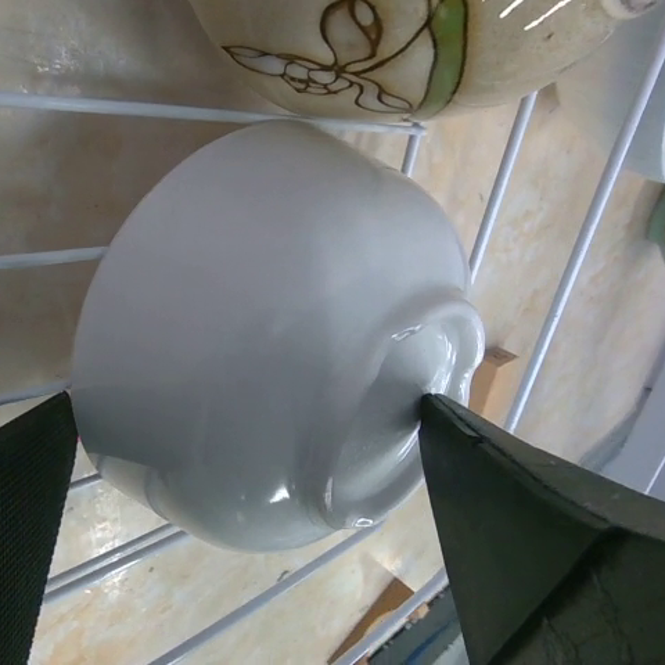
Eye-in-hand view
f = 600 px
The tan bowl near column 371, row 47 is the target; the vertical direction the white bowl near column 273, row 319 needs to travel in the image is up.
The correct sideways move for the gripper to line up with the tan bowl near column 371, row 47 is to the right.
